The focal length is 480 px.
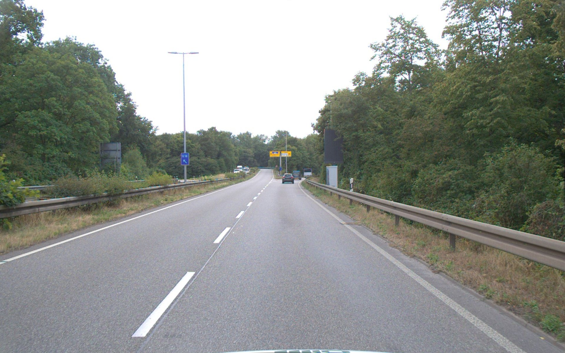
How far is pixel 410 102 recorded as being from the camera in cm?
3805

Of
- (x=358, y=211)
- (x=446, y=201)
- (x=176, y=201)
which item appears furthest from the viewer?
(x=176, y=201)

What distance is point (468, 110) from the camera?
999 inches

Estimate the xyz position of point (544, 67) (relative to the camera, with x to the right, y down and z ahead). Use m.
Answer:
(18.66, -7.33, 34.44)

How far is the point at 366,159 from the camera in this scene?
111 ft

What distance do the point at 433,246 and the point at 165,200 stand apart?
1708 centimetres

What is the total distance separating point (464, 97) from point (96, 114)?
122 feet

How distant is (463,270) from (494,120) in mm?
19418

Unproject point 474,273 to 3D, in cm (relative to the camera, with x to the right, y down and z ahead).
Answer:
(260, 132, 659)

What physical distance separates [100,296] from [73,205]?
984 centimetres

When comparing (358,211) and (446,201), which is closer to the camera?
(358,211)

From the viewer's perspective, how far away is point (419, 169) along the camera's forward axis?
2449cm

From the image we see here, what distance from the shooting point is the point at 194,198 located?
2795 cm

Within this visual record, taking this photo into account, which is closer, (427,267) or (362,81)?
(427,267)

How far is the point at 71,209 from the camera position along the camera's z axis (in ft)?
48.0

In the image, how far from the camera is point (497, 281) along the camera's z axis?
611 centimetres

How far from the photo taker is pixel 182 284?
641cm

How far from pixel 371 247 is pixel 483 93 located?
59.9 ft

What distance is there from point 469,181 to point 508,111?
5.75 meters

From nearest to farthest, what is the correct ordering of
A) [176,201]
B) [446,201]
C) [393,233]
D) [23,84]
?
[393,233] → [446,201] → [176,201] → [23,84]

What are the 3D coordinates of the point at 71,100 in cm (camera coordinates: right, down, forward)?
(-2447, -793, 5391)

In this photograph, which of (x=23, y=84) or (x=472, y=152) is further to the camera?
(x=23, y=84)

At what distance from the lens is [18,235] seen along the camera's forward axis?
10.2 m
